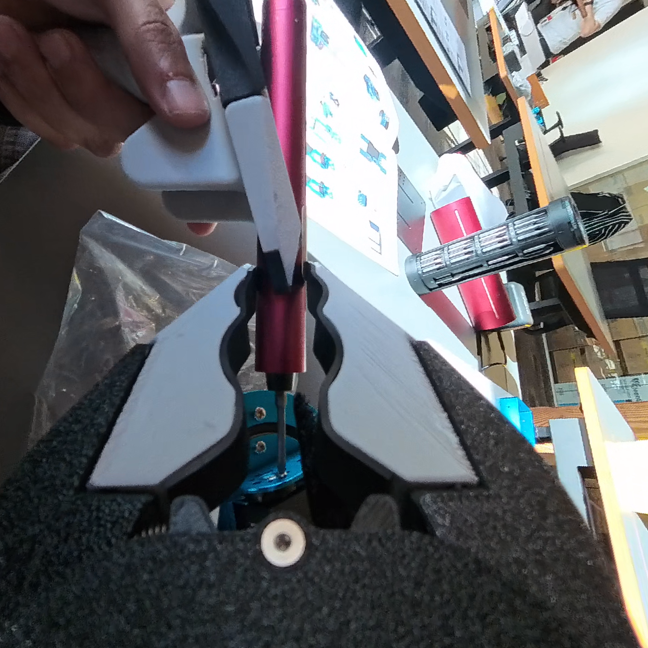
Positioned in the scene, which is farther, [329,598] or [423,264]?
[423,264]

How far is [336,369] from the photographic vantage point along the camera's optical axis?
0.088m

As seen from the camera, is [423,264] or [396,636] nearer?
[396,636]

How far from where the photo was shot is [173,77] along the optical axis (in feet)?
0.378

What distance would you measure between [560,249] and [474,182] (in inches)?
10.12

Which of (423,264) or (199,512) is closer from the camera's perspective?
(199,512)

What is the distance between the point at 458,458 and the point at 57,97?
0.613 feet

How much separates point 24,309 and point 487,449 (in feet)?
0.667

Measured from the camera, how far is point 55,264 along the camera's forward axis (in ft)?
0.598

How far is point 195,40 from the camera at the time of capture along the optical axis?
12.8cm

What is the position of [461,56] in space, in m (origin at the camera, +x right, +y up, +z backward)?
(0.391, 0.781, -1.082)

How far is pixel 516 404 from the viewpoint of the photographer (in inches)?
23.45

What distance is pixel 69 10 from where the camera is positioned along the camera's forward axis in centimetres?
12.2

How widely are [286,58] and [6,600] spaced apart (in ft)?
0.576

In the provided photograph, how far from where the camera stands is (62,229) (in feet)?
0.616

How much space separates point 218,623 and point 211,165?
127 mm

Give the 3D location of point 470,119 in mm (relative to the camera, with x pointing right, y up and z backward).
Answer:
(385, 553, -1015)

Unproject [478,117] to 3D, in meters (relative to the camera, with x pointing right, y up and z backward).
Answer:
(0.423, 0.582, -1.055)

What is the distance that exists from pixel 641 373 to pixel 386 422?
14.988ft

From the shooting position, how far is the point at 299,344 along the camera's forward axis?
14.2 centimetres

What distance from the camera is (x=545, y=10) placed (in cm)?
319.2
